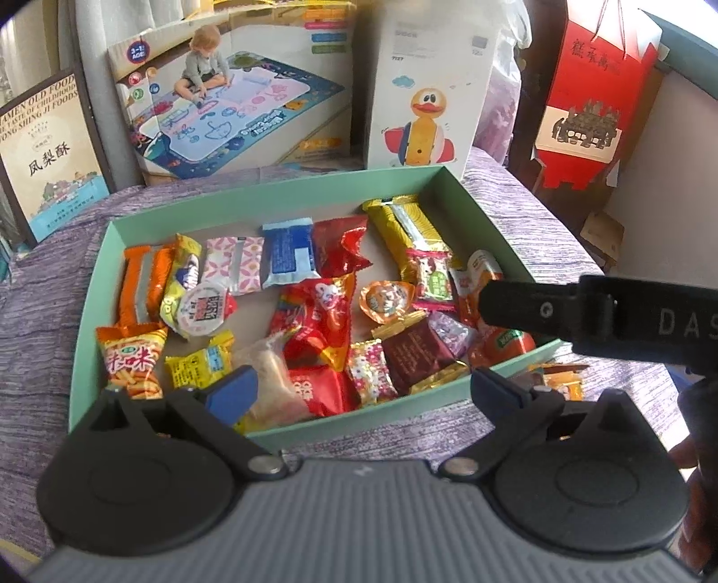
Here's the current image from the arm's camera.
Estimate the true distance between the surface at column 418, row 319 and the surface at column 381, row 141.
243 mm
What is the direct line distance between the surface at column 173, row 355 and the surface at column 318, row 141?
341 mm
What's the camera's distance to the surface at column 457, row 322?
279 mm
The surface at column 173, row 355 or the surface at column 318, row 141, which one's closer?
the surface at column 173, row 355
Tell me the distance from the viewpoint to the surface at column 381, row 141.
391 mm
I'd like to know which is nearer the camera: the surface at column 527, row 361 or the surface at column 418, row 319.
the surface at column 527, row 361
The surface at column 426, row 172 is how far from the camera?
359 mm
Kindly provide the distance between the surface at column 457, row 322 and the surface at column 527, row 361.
74 mm
